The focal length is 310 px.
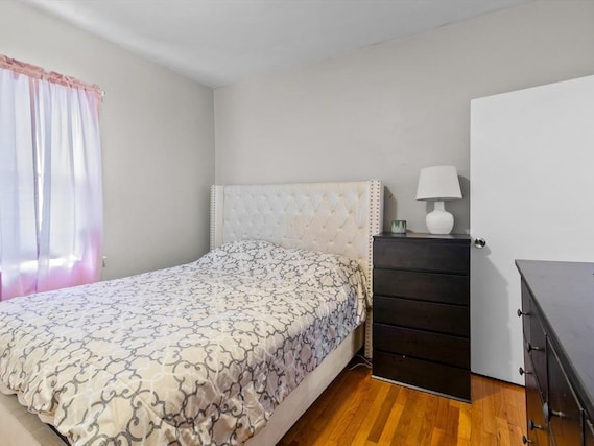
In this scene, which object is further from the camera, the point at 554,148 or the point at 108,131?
the point at 108,131

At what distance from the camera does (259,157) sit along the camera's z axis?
322 centimetres

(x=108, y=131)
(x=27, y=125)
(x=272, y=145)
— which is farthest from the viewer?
(x=272, y=145)

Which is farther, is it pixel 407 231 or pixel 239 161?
pixel 239 161

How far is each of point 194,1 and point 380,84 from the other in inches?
59.3

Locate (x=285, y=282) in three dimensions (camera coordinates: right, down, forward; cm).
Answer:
(-8, 41, 217)

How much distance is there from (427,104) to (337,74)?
0.82m

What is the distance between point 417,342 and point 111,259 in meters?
2.39

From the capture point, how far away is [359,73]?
2.69 meters

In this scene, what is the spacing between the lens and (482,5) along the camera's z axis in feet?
7.06

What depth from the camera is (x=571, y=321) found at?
77cm

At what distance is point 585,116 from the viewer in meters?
1.91

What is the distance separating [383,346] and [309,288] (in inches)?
26.5

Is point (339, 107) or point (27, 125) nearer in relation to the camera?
point (27, 125)

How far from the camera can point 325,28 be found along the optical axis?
2350mm

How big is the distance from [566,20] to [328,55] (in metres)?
1.60

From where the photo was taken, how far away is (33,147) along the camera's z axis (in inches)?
76.9

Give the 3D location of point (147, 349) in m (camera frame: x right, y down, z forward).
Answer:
(-0.53, 0.45, 1.08)

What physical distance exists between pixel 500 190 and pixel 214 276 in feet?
6.84

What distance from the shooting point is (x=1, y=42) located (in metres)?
1.86

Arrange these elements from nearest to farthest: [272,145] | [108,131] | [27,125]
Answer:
[27,125]
[108,131]
[272,145]

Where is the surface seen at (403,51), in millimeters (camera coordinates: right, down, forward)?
(835, -1351, 2518)

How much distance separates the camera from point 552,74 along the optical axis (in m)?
2.10
